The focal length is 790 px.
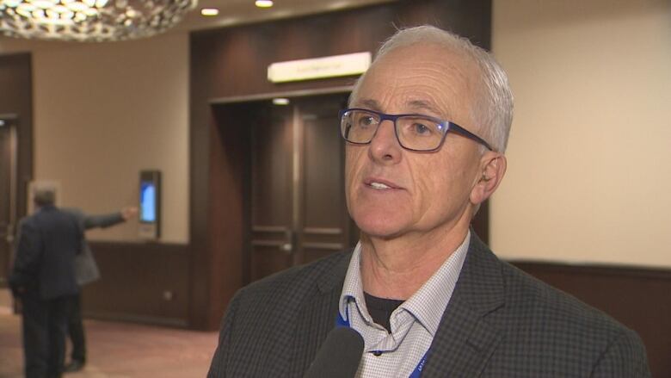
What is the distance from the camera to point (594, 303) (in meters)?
6.98

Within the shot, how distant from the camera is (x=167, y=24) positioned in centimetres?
765

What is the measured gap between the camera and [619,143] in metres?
6.79

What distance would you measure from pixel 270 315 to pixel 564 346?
61 cm

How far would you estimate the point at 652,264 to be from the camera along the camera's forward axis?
662cm

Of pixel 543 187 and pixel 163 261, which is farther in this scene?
pixel 163 261

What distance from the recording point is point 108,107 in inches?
420

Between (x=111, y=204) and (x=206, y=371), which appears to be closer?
(x=206, y=371)

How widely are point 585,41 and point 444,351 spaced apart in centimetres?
605

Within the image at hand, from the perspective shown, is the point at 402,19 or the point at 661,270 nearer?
the point at 661,270

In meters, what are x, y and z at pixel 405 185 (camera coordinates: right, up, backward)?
(0.14, 0.01, -1.55)

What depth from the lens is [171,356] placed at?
8.12 meters

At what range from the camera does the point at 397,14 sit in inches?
317

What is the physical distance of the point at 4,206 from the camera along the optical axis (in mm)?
11711

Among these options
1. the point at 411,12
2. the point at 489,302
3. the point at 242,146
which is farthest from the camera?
the point at 242,146

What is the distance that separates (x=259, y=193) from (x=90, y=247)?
271 centimetres

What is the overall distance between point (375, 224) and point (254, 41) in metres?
7.99

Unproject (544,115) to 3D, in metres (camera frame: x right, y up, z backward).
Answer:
(1.89, 0.66, -7.19)

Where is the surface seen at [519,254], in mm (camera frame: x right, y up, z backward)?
(1721, -613, -7430)

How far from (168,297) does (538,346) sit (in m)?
9.04

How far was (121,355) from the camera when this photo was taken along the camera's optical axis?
814 cm

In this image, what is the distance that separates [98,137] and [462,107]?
388 inches

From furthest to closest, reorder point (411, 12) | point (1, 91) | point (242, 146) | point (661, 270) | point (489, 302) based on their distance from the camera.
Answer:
point (1, 91), point (242, 146), point (411, 12), point (661, 270), point (489, 302)
